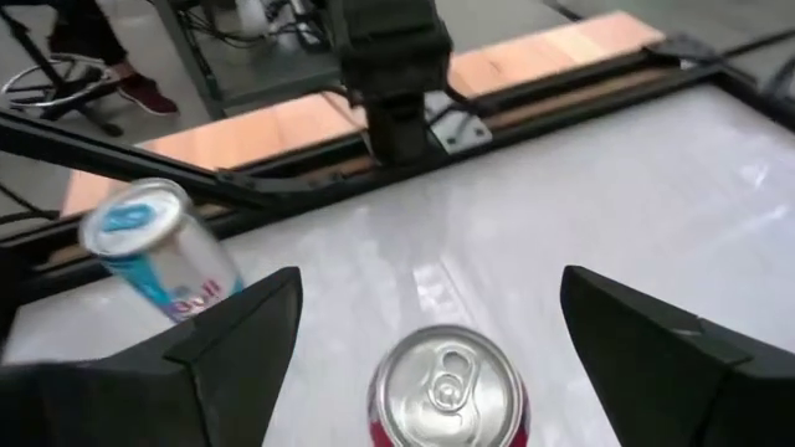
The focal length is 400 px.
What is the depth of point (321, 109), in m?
0.484
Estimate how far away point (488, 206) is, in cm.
36.6
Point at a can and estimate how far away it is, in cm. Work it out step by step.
Location: (449, 401)
Opposite edges: (370, 386), (523, 386)
Apparent span = 523 - 370 = 153 px
Real span ~ 5.9 cm
Depth = focal length * real span / apparent span = 400 * 5.9 / 153 = 15.4 cm
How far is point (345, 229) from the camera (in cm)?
36.4
